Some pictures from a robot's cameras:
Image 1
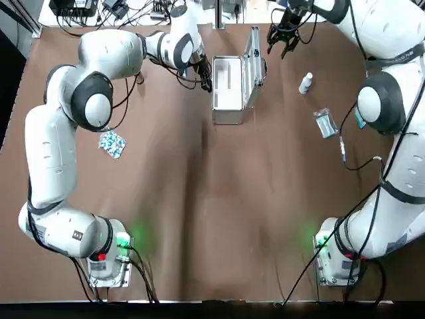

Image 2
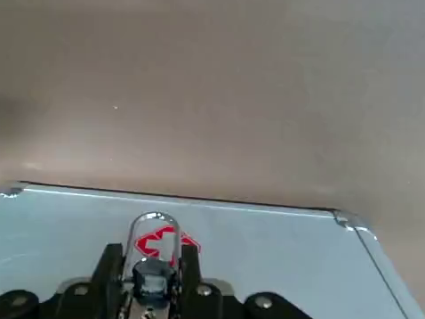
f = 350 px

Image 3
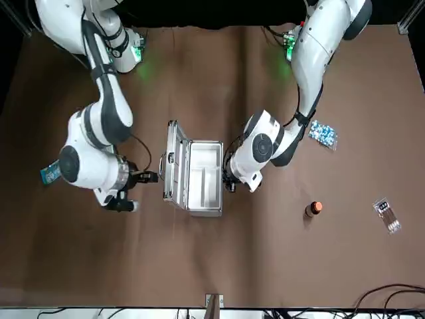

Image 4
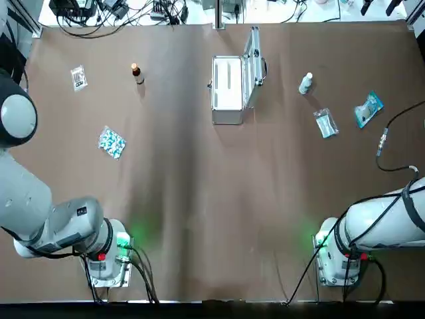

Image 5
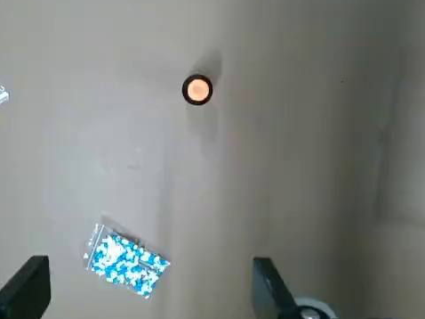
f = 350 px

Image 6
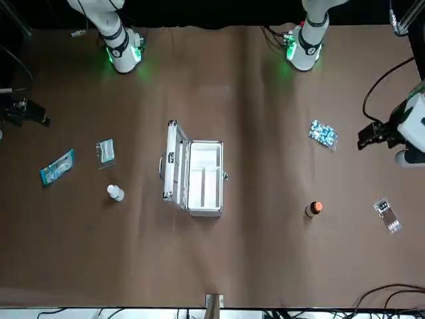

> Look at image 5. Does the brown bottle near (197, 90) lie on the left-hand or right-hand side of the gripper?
right
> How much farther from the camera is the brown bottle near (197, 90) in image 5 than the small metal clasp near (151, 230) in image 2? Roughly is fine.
286 mm
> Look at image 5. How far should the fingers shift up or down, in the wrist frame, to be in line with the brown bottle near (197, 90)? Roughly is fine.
up: 92 mm
